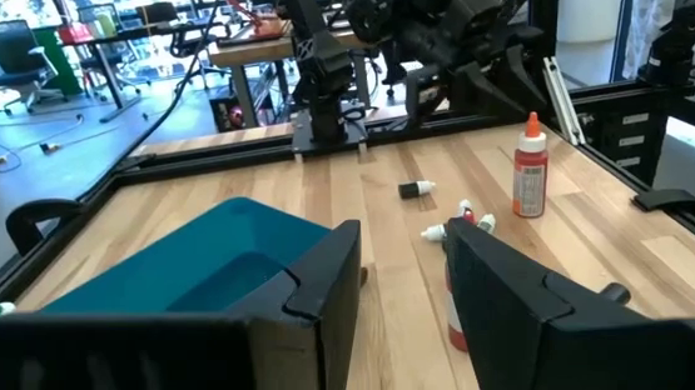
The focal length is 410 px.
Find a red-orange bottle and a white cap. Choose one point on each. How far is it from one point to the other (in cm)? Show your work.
Red-orange bottle: at (532, 146), depth ≈ 42.2 cm
White cap: at (435, 234), depth ≈ 43.5 cm
Gap in the image plane ≈ 13.7 cm
Depth gap = 43.5 - 42.2 = 1.3 cm
Total distance = √(gap in the image plane² + depth gap²) = √(13.7² + 1.3²) = 13.8 cm
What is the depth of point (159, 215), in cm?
57.2
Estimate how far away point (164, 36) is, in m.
4.019
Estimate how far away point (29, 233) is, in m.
0.557
